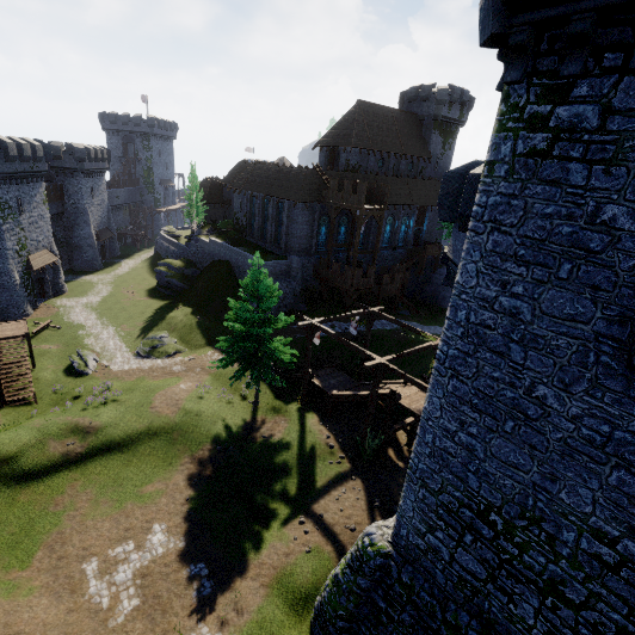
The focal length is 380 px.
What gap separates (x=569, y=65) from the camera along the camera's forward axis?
22.6 feet

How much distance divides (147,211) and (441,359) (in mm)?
77064

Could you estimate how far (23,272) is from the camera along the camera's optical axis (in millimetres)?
38985

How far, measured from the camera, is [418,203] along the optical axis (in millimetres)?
51475

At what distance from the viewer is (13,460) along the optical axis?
19907 mm

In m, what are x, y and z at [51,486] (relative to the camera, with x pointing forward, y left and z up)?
(19.76, 14.37, -9.11)

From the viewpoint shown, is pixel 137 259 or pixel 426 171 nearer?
pixel 426 171

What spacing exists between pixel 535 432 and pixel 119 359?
33.3 metres

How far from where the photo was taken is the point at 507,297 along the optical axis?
8.42 metres

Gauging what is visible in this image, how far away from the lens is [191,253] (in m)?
52.6

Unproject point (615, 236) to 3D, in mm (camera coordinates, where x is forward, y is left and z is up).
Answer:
(6879, -5103, 1385)

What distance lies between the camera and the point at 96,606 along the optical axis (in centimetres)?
1449

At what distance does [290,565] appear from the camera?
55.2 feet

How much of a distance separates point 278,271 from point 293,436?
20.4m

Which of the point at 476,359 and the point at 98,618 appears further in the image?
the point at 98,618

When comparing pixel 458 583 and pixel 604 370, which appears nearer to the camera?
pixel 604 370

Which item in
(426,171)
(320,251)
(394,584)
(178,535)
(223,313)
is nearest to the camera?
(394,584)

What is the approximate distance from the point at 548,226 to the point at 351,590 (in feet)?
41.3

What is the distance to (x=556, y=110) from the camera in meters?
7.26

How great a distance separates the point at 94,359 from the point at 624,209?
3542 cm

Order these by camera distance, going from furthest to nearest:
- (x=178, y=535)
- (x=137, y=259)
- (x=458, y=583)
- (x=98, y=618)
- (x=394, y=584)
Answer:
(x=137, y=259), (x=178, y=535), (x=98, y=618), (x=394, y=584), (x=458, y=583)

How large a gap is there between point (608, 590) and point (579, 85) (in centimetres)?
953

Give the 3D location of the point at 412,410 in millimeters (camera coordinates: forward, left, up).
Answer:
(21730, -5276, -5208)
